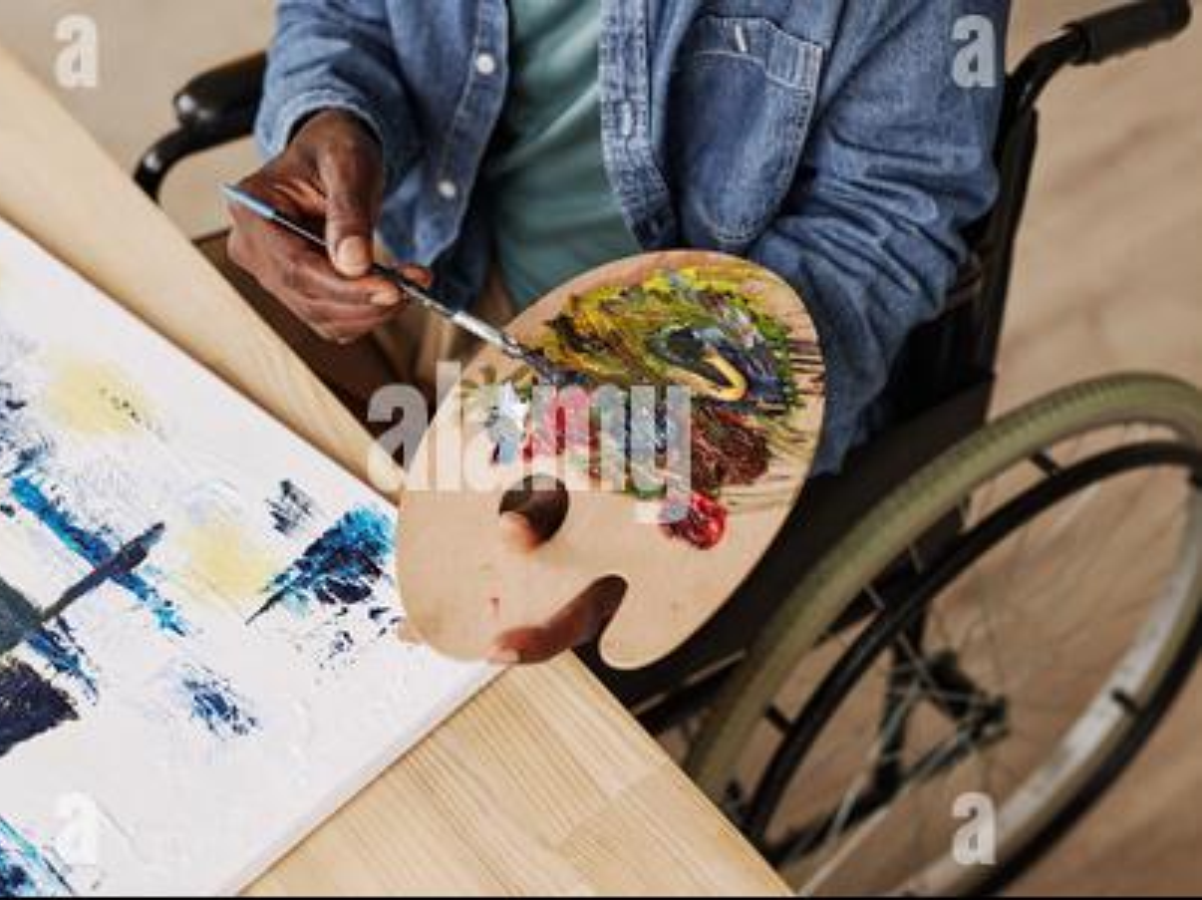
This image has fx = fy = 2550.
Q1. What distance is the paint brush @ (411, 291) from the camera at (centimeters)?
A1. 146.3 cm

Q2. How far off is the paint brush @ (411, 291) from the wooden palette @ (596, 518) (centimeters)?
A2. 19.2 cm

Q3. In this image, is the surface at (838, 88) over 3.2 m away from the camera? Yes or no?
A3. no

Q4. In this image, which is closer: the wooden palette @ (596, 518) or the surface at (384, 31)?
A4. the wooden palette @ (596, 518)

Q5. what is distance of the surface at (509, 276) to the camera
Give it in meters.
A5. 1.848 m

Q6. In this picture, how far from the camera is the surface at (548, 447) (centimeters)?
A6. 138.6 cm

